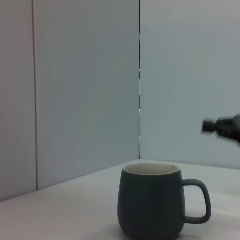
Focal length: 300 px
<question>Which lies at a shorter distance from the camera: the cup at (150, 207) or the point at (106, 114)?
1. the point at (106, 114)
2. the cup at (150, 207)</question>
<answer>2</answer>
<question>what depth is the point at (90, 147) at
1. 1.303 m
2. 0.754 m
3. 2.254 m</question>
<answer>2</answer>
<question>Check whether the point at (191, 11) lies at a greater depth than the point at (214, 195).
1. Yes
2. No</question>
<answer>1</answer>
